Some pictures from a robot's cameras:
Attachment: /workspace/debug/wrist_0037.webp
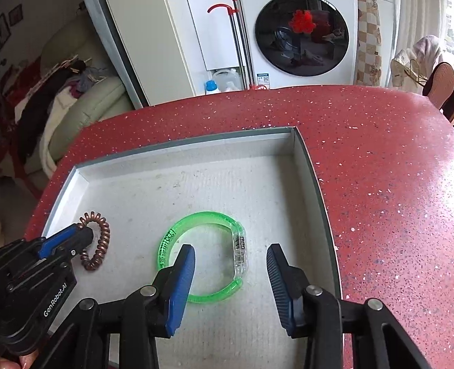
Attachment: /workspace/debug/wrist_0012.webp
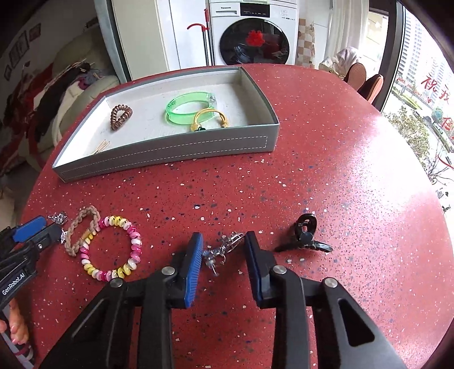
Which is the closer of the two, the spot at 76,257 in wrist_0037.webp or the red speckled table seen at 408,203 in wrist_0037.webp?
red speckled table seen at 408,203 in wrist_0037.webp

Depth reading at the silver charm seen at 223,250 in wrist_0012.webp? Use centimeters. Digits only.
12.3

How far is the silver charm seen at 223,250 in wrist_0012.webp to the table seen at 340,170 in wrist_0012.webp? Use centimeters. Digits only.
15.2

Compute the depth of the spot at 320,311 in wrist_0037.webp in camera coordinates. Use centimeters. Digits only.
6.0

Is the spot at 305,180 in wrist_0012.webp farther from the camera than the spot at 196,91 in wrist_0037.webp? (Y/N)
N.

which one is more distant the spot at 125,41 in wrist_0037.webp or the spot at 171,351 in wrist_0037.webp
spot at 125,41 in wrist_0037.webp

